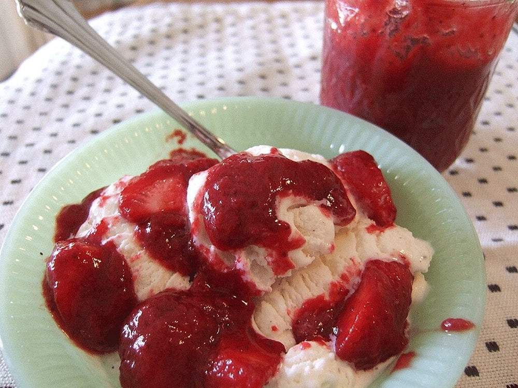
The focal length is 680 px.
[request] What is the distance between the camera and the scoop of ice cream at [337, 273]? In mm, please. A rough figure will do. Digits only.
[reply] 227
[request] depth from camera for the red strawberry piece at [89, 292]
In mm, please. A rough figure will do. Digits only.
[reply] 213
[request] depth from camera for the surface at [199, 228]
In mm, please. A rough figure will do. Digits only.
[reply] 221
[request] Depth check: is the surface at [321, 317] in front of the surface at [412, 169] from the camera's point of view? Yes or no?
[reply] yes
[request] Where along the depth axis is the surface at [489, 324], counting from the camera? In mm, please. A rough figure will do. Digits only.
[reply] 245
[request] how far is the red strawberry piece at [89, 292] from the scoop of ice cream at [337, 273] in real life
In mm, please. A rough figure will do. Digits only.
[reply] 81
